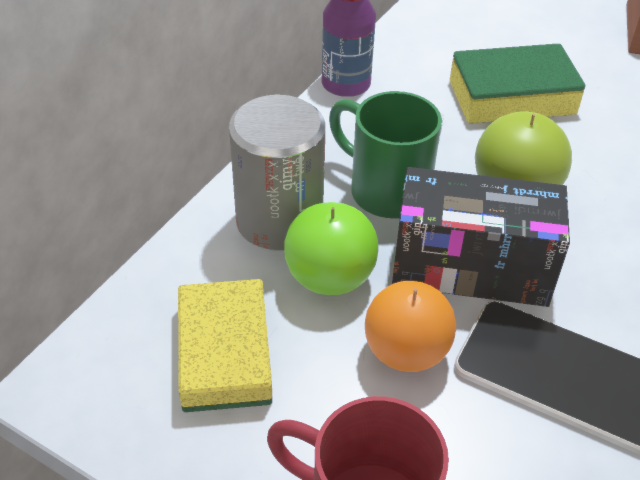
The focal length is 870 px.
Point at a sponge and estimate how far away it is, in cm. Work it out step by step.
Position in the image: (516, 82)
Opposite edges: (453, 87), (581, 78)
Apparent size = √((581 - 453)² + (87 - 78)²) = 128 px
Physical size ≈ 12.2 cm
Distance from the camera = focal length × physical size / apparent size = 870 × 12.2 / 128 = 82.9 cm
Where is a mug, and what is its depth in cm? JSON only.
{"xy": [383, 157], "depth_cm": 70.5}
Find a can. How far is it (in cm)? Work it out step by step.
Position in the image: (275, 166)
Opposite edges: (277, 95), (277, 250)
Apparent size = 250 - 95 = 155 px
Physical size ≈ 12.6 cm
Distance from the camera = focal length × physical size / apparent size = 870 × 12.6 / 155 = 70.7 cm
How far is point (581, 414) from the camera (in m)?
0.61
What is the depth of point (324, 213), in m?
0.66
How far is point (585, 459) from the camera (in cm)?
59.6
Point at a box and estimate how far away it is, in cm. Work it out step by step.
Position in the image: (482, 235)
Opposite edges: (399, 227), (568, 247)
Apparent size = √((568 - 399)² + (247 - 227)²) = 170 px
Physical size ≈ 12.4 cm
Distance from the camera = focal length × physical size / apparent size = 870 × 12.4 / 170 = 63.5 cm
